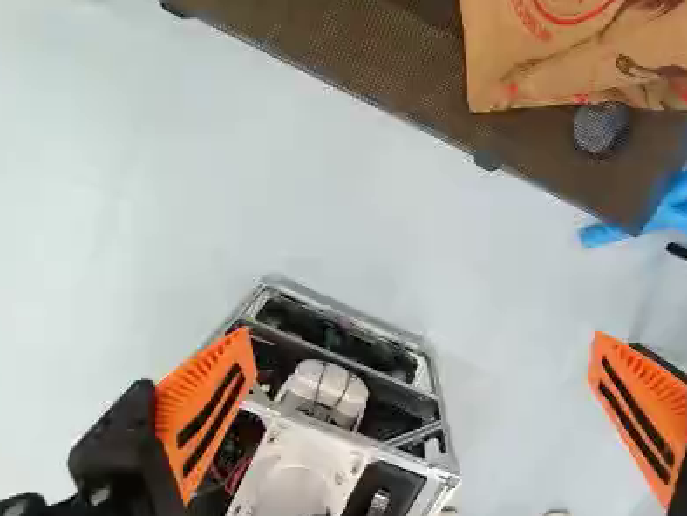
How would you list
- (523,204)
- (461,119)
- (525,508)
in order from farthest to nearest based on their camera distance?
(525,508) → (523,204) → (461,119)

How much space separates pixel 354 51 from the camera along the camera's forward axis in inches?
19.95

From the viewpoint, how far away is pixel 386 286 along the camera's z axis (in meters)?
1.265

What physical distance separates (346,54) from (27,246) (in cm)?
125.7

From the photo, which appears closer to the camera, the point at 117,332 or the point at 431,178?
the point at 431,178

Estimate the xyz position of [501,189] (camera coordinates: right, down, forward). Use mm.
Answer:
(457, -199, 1140)

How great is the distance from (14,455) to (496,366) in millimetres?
1611

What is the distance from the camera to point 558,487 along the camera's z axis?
54.59 inches

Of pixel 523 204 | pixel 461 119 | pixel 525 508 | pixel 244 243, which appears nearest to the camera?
pixel 461 119

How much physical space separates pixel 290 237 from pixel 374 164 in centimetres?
32.5

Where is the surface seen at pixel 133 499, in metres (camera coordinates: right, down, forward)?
(-0.053, 0.062, 0.119)

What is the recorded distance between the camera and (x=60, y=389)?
4.873 feet

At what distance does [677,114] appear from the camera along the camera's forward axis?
47.2cm

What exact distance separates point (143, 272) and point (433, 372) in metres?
0.889

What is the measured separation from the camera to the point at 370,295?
1.279 metres

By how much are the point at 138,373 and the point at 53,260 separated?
0.411 metres

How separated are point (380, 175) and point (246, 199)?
387 millimetres

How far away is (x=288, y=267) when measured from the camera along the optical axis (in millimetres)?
1288

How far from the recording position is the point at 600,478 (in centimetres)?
135.8

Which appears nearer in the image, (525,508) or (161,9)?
(161,9)

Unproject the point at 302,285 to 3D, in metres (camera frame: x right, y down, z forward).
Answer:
(-0.113, 0.082, 1.295)

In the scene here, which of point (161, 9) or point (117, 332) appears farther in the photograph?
point (117, 332)

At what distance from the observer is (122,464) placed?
12.4 cm
